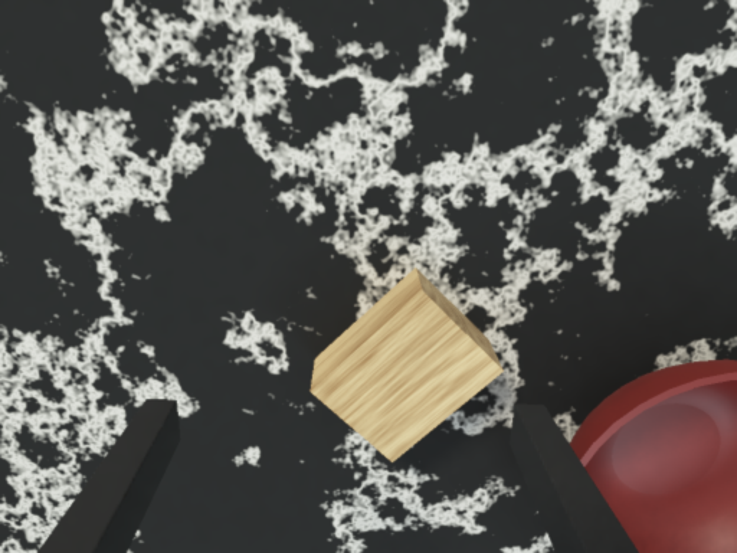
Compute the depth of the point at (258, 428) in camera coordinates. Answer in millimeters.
260 millimeters, roughly.
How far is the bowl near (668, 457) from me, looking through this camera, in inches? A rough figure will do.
About 10 inches.
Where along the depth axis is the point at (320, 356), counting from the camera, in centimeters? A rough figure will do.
The camera is 25 centimeters from the point at (320, 356).
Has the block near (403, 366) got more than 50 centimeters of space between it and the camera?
No.
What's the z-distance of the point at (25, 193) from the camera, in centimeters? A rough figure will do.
The point at (25, 193) sits about 22 centimeters away.
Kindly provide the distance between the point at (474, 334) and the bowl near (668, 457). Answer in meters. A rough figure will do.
The distance is about 0.11 meters.
